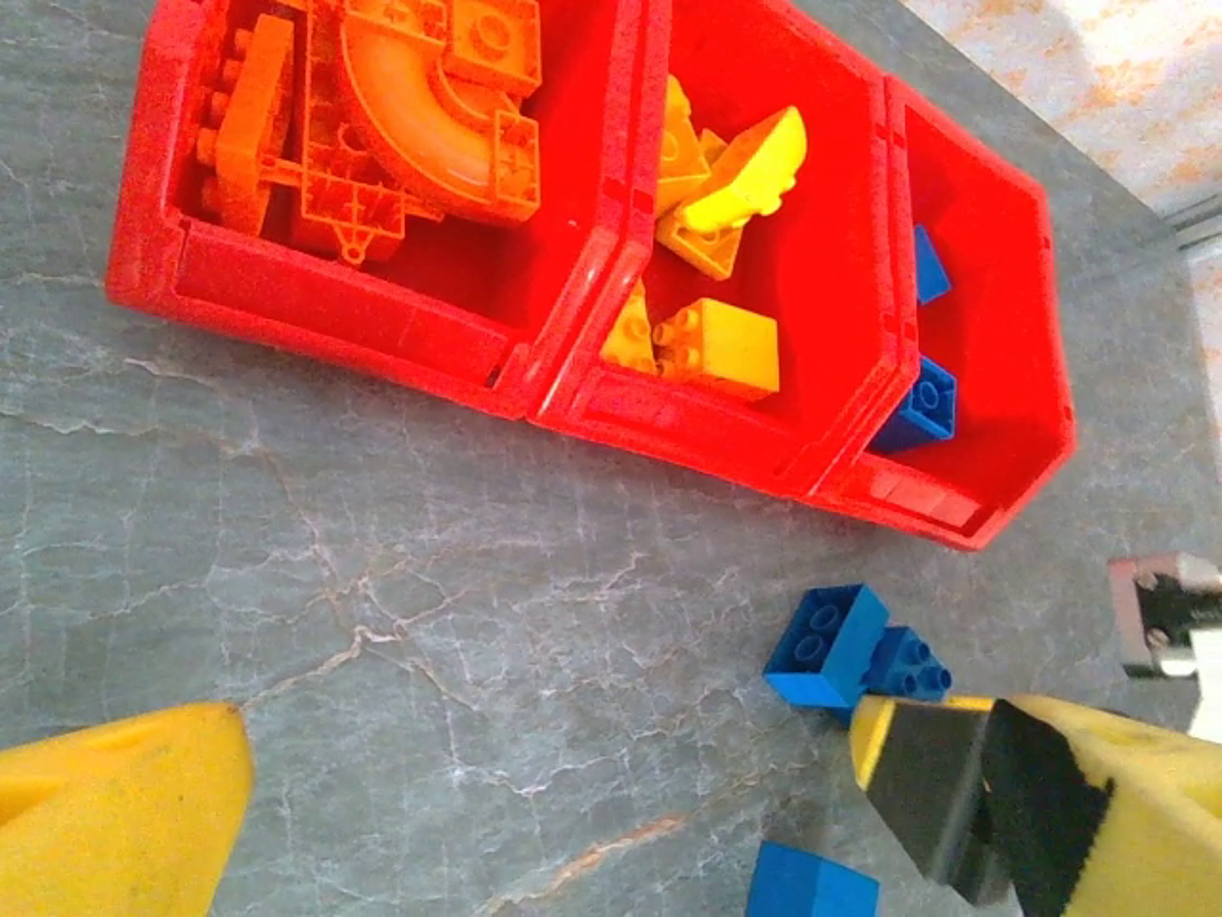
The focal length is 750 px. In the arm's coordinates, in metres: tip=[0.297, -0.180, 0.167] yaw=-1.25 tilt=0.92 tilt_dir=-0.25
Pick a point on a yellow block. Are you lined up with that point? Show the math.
Yellow block: at (718, 344)
Where the gripper would land if lowered vertically: (312, 705)
Error right in the image ~ 0.129 m
Error up in the image ~ 0.130 m
Image right, in the arm's axes = (cos(yaw), sin(yaw)) = (cos(-1.25), sin(-1.25)) = (0.315, -0.949)
Image up, in the arm's axes = (-sin(yaw), cos(yaw)) = (0.949, 0.315)
Move = error right * image right + error up * image up = 0.129 * (0.315, -0.949) + 0.130 * (0.949, 0.315) = (0.164, -0.081) m
Goal = tip + move = (0.297, -0.180) + (0.164, -0.081) = (0.461, -0.261) m
Distance to move = sqrt(0.164**2 + (-0.081)**2) = 0.183 m
Lined up (within 0.02 m)? 0.183 >= 0.02, so no
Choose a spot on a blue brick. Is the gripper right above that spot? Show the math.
Blue brick: at (795, 883)
Where the gripper would land if lowered vertically: (312, 705)
Error right in the image ~ 0.169 m
Error up in the image ~ -0.066 m
Image right, in the arm's axes = (cos(yaw), sin(yaw)) = (cos(-1.25), sin(-1.25)) = (0.315, -0.949)
Image up, in the arm's axes = (-sin(yaw), cos(yaw)) = (0.949, 0.315)
Move = error right * image right + error up * image up = 0.169 * (0.315, -0.949) + (-0.066) * (0.949, 0.315) = (-0.009, -0.181) m
Goal = tip + move = (0.297, -0.180) + (-0.009, -0.181) = (0.288, -0.361) m
Distance to move = sqrt((-0.009)**2 + (-0.181)**2) = 0.181 m
Lined up (within 0.02 m)? 0.181 >= 0.02, so no
